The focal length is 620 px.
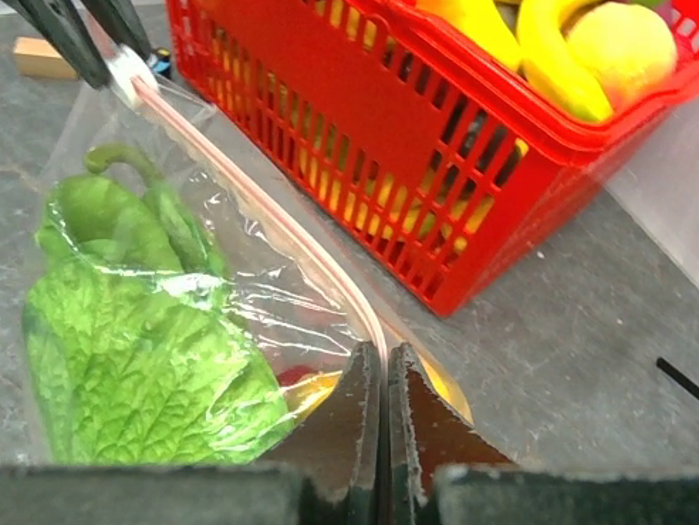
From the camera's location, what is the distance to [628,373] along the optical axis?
527mm

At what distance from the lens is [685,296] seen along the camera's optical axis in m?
0.603

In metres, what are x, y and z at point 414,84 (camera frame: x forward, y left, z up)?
(0.391, -0.042, 0.112)

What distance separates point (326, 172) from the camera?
0.526 m

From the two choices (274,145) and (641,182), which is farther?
(641,182)

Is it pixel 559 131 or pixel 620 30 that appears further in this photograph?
pixel 620 30

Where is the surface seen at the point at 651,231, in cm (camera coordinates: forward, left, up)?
(65.6, -33.5, 3.5)

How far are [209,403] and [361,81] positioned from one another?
0.319m

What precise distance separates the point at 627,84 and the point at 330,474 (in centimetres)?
41.1

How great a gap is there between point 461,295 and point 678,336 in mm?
251

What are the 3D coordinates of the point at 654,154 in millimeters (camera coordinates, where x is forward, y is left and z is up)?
(652, -334, 118)

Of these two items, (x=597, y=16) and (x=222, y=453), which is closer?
(x=222, y=453)

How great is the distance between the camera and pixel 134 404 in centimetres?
15.9

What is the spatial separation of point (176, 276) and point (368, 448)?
97mm

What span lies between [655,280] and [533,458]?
26.5cm

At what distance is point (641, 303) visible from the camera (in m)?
0.585

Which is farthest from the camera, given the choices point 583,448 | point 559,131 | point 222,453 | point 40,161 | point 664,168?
point 664,168

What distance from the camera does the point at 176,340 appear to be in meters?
0.159

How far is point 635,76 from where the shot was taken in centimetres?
40.5

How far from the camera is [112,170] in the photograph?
0.619 feet

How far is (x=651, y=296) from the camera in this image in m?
0.593

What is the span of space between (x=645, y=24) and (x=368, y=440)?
42.3cm

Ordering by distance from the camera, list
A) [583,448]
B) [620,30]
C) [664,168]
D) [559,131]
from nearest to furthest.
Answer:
[559,131]
[620,30]
[583,448]
[664,168]
